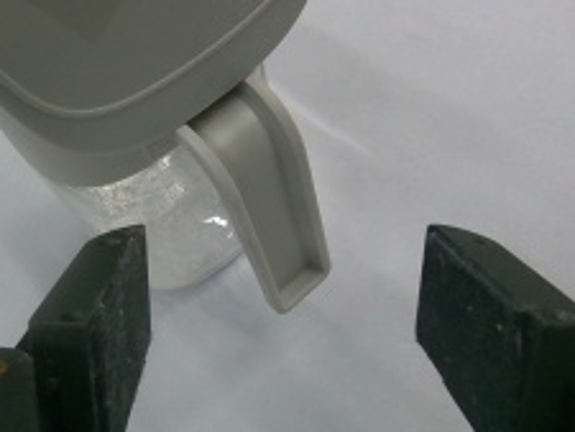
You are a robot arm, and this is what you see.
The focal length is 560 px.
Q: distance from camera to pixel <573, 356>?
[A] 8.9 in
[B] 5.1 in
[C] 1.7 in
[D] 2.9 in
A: [D] 2.9 in
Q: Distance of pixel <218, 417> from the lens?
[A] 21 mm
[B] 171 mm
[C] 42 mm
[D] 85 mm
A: [B] 171 mm
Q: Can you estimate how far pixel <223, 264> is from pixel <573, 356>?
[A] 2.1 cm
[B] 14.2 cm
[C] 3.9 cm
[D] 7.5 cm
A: [B] 14.2 cm
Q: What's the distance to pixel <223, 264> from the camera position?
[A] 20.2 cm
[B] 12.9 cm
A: [A] 20.2 cm
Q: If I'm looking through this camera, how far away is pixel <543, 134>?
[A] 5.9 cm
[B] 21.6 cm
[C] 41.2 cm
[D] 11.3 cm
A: [B] 21.6 cm
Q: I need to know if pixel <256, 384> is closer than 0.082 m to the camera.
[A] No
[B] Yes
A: [A] No
